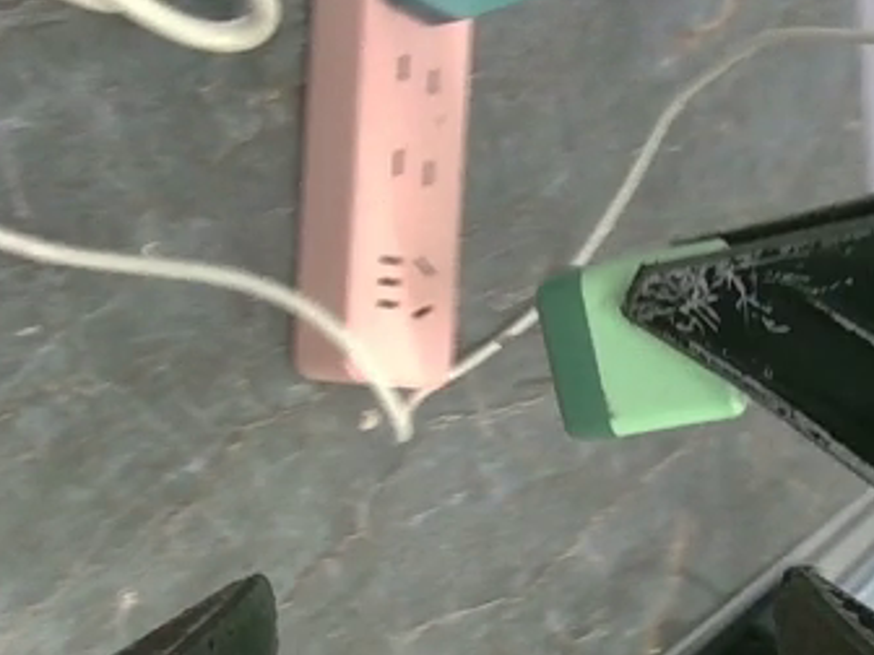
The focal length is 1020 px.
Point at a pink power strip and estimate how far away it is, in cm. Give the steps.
Location: (386, 102)
Edges: (307, 112), (463, 122)
Size in pixels = √((463 - 307)² + (122 - 112)²) = 156 px
True size ≈ 4.8 cm
Depth = focal length · true size / size in pixels = 1020 · 4.8 / 156 = 31.4 cm
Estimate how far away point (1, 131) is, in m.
0.235
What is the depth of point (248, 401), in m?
0.294
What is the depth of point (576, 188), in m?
0.413
